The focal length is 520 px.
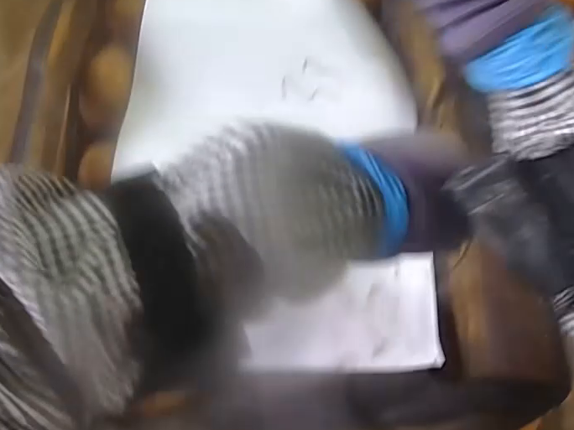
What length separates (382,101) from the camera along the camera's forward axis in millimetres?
520

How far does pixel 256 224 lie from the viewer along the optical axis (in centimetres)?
18.0

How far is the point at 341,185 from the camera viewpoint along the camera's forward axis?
7.66 inches

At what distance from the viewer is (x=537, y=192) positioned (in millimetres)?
202

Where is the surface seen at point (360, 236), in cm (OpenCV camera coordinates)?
(2.8, 0.8, 19.6)

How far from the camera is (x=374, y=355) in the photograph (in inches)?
15.72

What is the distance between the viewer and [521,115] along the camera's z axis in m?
0.199

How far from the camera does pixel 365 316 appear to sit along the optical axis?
418mm

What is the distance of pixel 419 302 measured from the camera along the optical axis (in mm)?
425

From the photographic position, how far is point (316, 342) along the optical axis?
40.4cm
